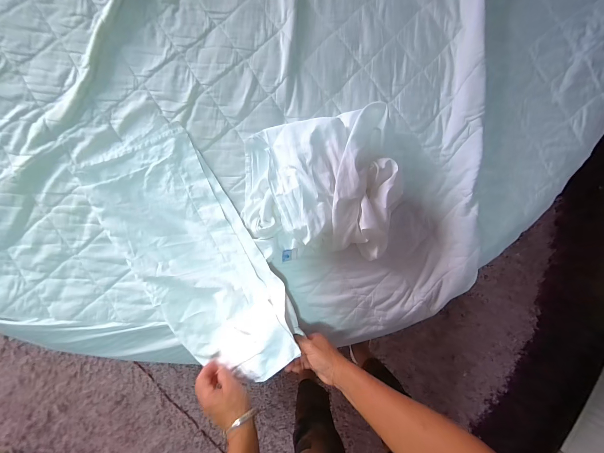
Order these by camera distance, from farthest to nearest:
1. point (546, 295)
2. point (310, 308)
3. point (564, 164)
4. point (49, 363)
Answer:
point (546, 295) → point (49, 363) → point (564, 164) → point (310, 308)

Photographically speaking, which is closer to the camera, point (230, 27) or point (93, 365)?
point (230, 27)

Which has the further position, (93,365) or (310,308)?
(93,365)

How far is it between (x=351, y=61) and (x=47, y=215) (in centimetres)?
71.9

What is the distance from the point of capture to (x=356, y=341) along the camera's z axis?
1.990ft

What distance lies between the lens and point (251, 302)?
537 millimetres

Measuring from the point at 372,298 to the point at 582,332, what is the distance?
1088mm

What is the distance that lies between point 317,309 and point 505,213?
0.488 meters

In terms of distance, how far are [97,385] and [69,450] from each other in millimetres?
263

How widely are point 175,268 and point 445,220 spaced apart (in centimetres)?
59.0

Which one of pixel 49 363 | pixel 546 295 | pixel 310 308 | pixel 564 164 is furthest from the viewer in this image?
pixel 546 295

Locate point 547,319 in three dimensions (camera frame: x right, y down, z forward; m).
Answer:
(1.014, 0.386, 1.095)

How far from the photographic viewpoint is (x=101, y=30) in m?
0.541

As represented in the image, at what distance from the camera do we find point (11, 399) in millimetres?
985

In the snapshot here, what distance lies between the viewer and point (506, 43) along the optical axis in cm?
62.7

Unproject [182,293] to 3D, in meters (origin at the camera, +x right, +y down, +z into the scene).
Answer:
(-0.240, 0.135, 0.533)

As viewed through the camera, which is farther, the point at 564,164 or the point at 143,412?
the point at 143,412

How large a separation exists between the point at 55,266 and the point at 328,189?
578 mm

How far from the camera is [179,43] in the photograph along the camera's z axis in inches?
22.24

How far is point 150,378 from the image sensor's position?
101.7cm

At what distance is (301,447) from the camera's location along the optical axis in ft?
2.030

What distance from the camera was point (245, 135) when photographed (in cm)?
57.8

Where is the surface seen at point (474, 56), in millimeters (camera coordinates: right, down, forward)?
(380, -374, 584)
